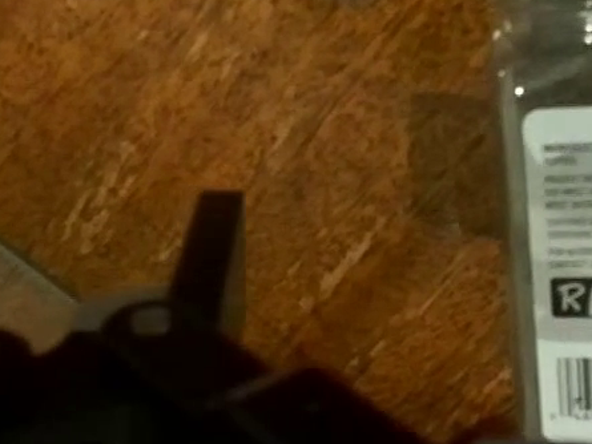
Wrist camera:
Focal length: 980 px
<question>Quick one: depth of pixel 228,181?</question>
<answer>The camera is 23.7cm from pixel 228,181.</answer>
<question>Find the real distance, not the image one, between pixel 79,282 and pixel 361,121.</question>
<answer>Estimated: 8.7cm.</answer>
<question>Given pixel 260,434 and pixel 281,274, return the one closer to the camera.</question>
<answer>Pixel 260,434 is closest.</answer>
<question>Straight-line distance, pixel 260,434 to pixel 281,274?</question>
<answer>They're about 15.5cm apart.</answer>
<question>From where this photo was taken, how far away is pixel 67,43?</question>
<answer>Roughly 22.7cm.</answer>
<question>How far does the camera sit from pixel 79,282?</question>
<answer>About 25.6cm from the camera.</answer>
